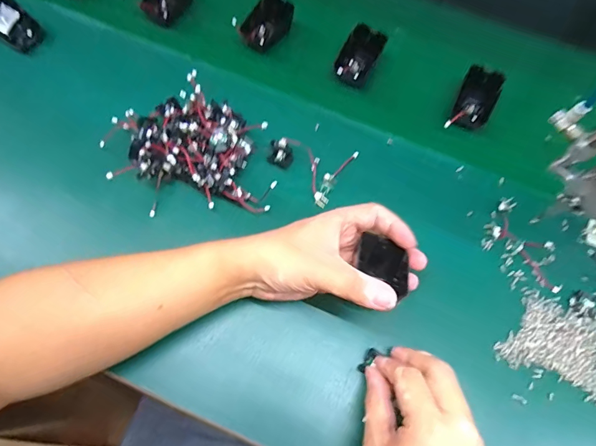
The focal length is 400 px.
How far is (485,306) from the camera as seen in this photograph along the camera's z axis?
15.67 inches

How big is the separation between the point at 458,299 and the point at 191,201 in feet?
0.961

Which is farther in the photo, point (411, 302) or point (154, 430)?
point (154, 430)

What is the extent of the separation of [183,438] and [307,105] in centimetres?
42.8

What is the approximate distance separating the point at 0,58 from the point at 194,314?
1.380 ft

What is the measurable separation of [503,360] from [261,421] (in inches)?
9.29

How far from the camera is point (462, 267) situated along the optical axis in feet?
1.353

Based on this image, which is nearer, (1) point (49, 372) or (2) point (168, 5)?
(1) point (49, 372)

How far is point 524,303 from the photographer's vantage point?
0.397m

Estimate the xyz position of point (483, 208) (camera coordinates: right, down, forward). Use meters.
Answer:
(0.202, -0.016, 0.432)

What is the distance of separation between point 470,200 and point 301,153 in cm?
19.3

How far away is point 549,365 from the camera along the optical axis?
375 millimetres

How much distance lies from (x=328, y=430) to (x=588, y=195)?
28.6 centimetres

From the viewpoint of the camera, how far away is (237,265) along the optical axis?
333 millimetres

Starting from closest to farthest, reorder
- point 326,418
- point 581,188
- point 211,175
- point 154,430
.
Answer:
point 581,188, point 326,418, point 211,175, point 154,430

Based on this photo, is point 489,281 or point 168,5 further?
point 168,5

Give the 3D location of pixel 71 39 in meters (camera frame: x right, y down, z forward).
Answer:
(-0.280, -0.227, 0.490)

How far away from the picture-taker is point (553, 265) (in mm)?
413

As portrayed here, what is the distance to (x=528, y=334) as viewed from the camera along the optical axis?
0.385m

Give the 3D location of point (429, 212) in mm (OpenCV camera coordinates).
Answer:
(144, -11, 434)

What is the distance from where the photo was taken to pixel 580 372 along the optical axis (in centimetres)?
37.4

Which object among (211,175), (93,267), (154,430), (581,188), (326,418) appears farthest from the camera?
(154,430)

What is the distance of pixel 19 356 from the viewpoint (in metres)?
0.271
